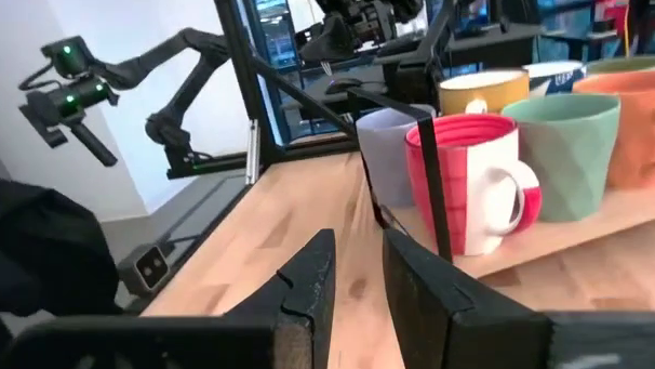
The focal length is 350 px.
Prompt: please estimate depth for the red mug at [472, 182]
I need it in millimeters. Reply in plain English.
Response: The camera sees the red mug at [472, 182] at a depth of 253 millimeters.

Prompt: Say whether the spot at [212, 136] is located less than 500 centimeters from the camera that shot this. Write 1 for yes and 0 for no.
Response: 1

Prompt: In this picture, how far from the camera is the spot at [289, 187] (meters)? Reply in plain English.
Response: The distance between the lens and the spot at [289, 187] is 0.668 meters.

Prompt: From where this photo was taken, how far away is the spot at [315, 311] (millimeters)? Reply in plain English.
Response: The spot at [315, 311] is at a depth of 60 millimeters.

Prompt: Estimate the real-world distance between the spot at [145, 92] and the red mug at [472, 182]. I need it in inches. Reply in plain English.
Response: The Euclidean distance from the spot at [145, 92] to the red mug at [472, 182] measures 137.2 inches.

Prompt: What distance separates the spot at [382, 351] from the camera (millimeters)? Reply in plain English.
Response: Relative to the camera, the spot at [382, 351] sits at a depth of 287 millimeters.

